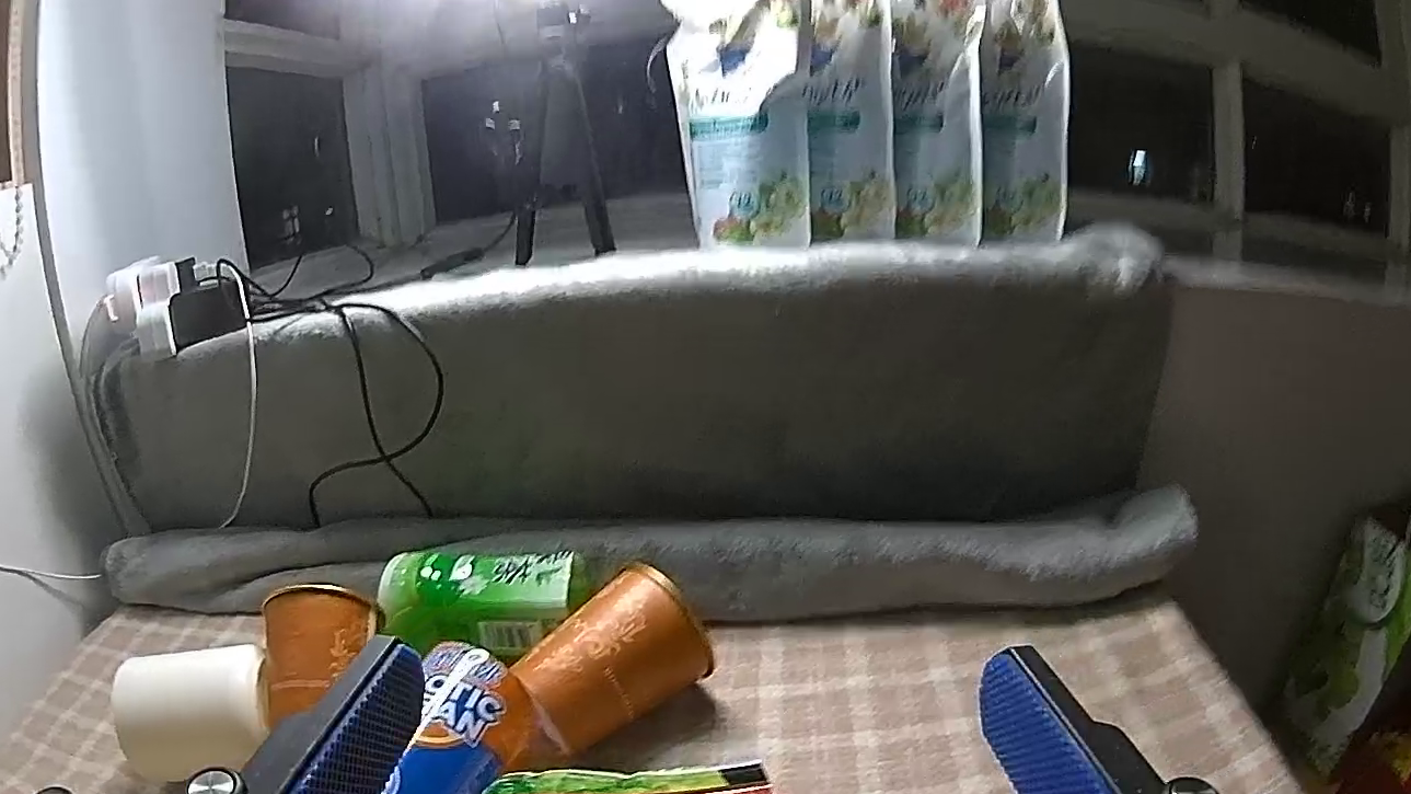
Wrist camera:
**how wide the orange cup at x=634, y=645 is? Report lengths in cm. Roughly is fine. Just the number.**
6

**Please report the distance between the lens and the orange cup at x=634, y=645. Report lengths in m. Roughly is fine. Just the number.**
0.30

